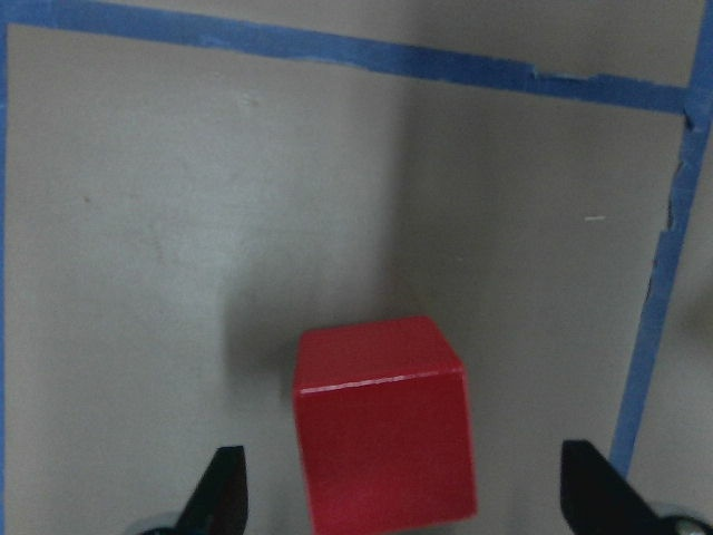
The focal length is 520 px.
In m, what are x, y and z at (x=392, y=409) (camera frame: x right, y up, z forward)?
(0.008, -0.040, 0.147)

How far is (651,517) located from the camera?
0.103 meters

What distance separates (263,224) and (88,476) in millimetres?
119

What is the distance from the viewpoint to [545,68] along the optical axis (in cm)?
17.9

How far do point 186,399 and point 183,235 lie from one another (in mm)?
62

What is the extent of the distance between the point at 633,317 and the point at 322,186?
13.0 cm

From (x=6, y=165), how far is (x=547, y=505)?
0.792ft

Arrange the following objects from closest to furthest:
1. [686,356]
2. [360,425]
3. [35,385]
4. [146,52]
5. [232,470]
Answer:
[232,470] < [360,425] < [146,52] < [35,385] < [686,356]

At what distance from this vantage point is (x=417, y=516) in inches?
6.08

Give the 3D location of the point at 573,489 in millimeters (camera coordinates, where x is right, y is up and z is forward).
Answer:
(51, -55, 129)

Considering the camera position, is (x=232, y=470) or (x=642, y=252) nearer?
(x=232, y=470)

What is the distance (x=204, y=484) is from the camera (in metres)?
0.121

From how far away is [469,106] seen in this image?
0.180 metres

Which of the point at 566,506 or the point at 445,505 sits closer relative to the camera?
the point at 566,506

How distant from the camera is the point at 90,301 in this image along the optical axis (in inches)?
7.22

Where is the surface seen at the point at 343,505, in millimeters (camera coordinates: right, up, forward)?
(-6, -70, 152)

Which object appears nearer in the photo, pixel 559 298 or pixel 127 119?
pixel 127 119

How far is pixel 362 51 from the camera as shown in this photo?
17.3 cm

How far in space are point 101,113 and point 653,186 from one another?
195mm

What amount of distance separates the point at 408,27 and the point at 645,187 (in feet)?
0.342

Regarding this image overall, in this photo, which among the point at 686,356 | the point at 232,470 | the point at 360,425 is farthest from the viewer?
the point at 686,356

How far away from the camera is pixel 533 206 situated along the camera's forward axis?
0.622 feet

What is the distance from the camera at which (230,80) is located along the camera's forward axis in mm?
172
